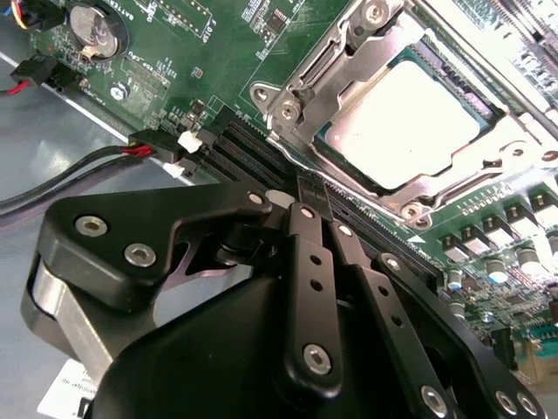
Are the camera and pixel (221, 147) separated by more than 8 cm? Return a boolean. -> true
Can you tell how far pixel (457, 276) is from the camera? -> 18 cm.
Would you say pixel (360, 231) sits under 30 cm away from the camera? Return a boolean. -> true
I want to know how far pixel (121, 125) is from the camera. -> It's 17 cm away.
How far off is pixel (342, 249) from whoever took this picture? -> Estimated at 11 cm.
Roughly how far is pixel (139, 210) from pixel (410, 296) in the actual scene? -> It's about 8 cm.
